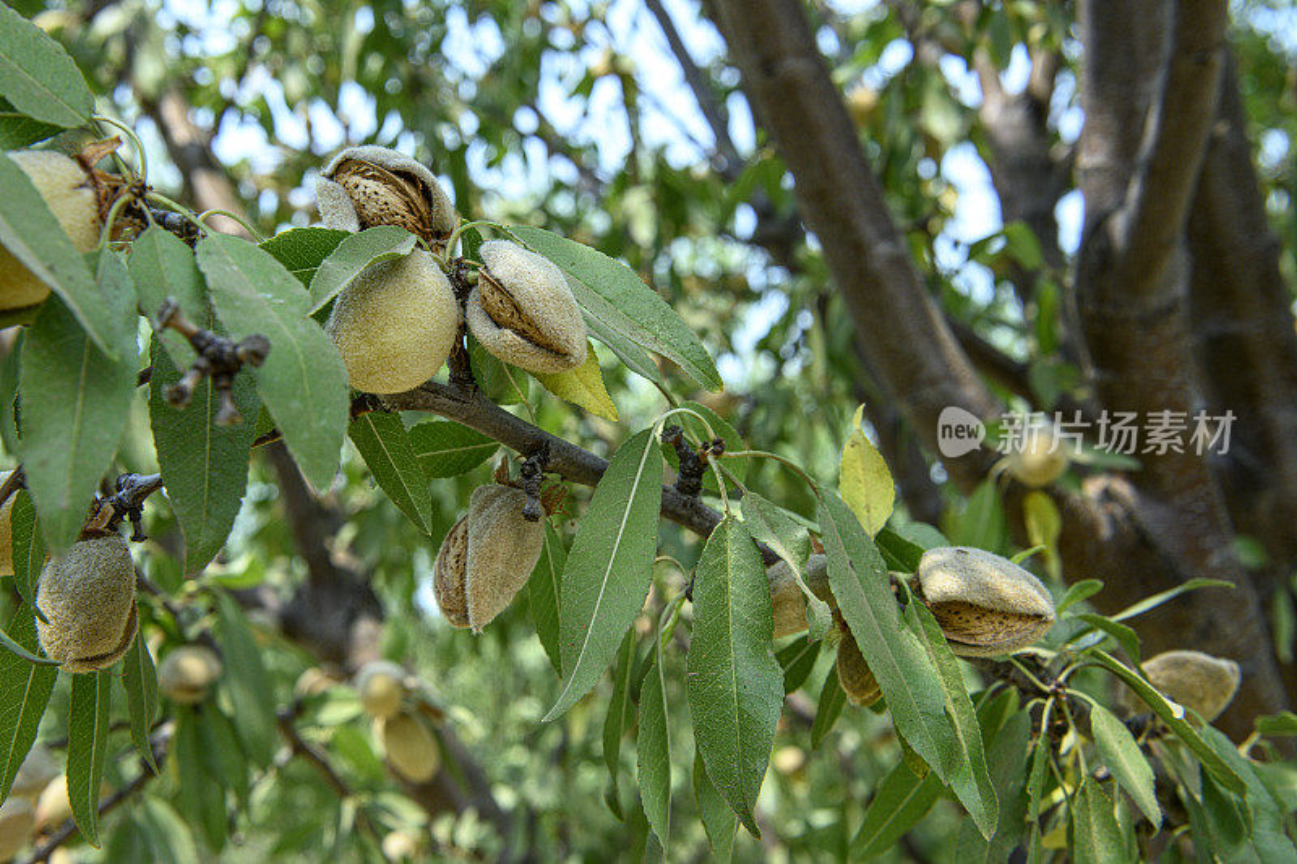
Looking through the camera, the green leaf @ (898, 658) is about 369mm away.
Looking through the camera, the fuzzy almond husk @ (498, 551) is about 397mm away.
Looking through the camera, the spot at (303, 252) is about 366mm away.
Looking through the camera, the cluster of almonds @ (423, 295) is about 348mm away.
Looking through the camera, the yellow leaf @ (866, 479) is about 439mm away.
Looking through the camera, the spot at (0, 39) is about 324mm away.
